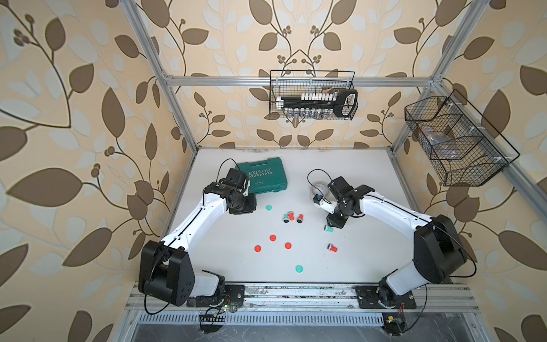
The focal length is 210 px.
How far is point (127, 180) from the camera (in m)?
0.742
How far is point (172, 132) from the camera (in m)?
1.039
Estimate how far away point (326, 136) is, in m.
1.202
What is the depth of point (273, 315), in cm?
72.3
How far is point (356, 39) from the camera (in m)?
0.820
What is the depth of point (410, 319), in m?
0.713
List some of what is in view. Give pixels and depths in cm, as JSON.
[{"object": "aluminium cage frame", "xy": [431, 82], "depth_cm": 91.8}, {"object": "black white tool in basket", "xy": [344, 103], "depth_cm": 85.0}, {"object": "plastic bag in basket", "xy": [444, 147], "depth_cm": 71.5}]
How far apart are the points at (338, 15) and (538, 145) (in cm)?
71.3
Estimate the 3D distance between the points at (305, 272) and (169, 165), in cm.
79.4
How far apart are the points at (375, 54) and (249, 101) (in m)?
0.586
